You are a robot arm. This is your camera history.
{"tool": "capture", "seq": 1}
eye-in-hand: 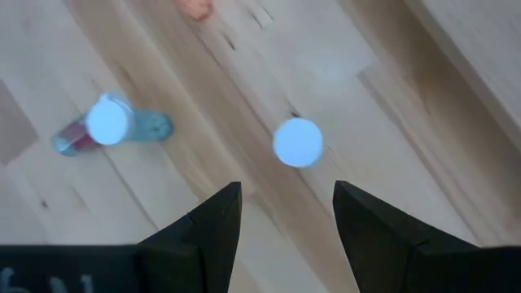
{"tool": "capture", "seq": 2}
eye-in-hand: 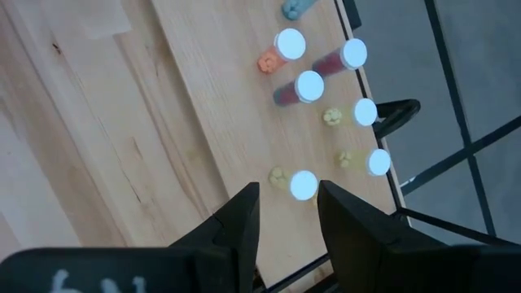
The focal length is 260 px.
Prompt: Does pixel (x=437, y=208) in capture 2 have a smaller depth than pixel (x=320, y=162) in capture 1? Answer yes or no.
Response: no

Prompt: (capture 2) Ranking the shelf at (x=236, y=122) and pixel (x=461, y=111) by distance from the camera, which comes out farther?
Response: pixel (x=461, y=111)

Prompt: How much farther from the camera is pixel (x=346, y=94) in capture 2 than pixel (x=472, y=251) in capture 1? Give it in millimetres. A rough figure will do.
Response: 272 mm

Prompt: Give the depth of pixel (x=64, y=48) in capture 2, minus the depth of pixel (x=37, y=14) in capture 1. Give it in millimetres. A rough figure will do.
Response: 34 mm

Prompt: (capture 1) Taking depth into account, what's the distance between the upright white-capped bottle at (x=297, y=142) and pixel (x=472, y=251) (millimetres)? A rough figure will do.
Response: 99 mm

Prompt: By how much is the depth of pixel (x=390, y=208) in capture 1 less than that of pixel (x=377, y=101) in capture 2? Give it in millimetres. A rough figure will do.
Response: 1366 mm

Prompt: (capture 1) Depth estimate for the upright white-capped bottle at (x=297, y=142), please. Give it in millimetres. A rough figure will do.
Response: 138 mm

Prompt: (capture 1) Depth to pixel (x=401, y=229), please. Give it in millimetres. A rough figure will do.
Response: 65 mm

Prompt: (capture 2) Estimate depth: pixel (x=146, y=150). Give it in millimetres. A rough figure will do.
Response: 287 mm

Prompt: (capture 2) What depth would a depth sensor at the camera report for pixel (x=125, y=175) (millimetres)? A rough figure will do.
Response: 280 mm

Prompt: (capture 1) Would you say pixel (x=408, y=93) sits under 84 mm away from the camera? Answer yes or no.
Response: no

